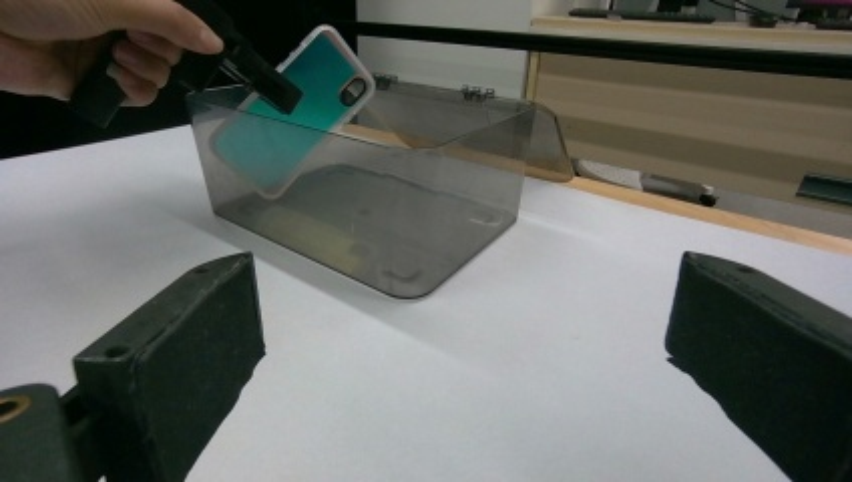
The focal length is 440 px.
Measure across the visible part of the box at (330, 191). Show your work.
Physical size ~ 25.1 cm
Endpoints: (209, 196), (520, 185)
Apparent size = sqrt((520 - 209)**2 + (196 - 185)**2) = 311 px
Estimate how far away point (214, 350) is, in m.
0.076
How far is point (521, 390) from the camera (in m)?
0.214
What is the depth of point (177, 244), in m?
0.327
